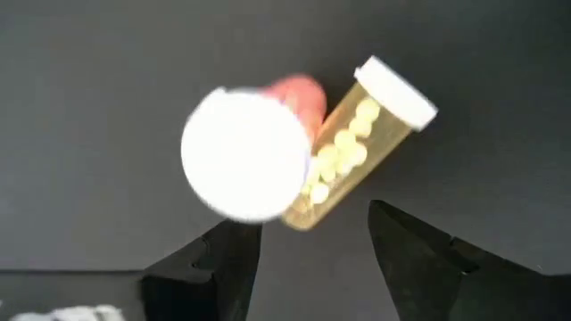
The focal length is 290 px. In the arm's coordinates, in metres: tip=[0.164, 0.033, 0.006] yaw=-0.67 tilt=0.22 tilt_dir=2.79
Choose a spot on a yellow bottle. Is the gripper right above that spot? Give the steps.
Yellow bottle: pixel (357, 147)
Spot straight below the gripper: (314, 210)
Error right in the image ~ 0.012 m
Error up in the image ~ 0.028 m
Image right, in the arm's axes = (cos(yaw), sin(yaw)) = (cos(-0.67), sin(-0.67)) = (0.784, -0.621)
Image up, in the arm's axes = (-sin(yaw), cos(yaw)) = (0.621, 0.784)
Move = error right * image right + error up * image up = 0.012 * (0.784, -0.621) + 0.028 * (0.621, 0.784) = (0.027, 0.015) m
Target = tip + move = (0.164, 0.033) + (0.027, 0.015) = (0.191, 0.048) m
Distance to move = sqrt(0.027**2 + 0.015**2) = 0.031 m
Lined up (within 0.02 m)? 0.031 >= 0.02, so no
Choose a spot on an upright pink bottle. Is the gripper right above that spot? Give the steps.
Upright pink bottle: pixel (245, 154)
Spot straight below the gripper: (314, 210)
Error right in the image ~ -0.011 m
Error up in the image ~ 0.038 m
Image right, in the arm's axes = (cos(yaw), sin(yaw)) = (cos(-0.67), sin(-0.67)) = (0.784, -0.621)
Image up, in the arm's axes = (-sin(yaw), cos(yaw)) = (0.621, 0.784)
Move = error right * image right + error up * image up = -0.011 * (0.784, -0.621) + 0.038 * (0.621, 0.784) = (0.015, 0.037) m
Target = tip + move = (0.164, 0.033) + (0.015, 0.037) = (0.179, 0.070) m
Distance to move = sqrt(0.015**2 + 0.037**2) = 0.040 m
Lined up (within 0.02 m)? 0.040 >= 0.02, so no
